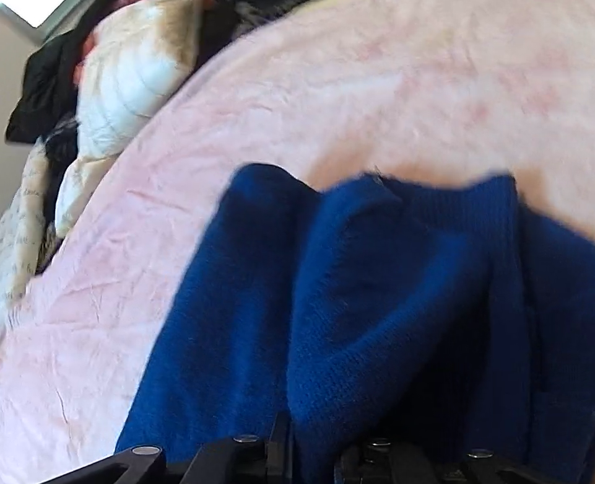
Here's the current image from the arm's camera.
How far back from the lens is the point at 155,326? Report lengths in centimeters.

35.8 cm

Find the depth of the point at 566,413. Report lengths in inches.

4.9 in

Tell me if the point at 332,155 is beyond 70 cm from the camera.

No

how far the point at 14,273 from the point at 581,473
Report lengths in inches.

39.6 in

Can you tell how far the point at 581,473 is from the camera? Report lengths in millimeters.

114 mm

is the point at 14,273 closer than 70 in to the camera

Yes

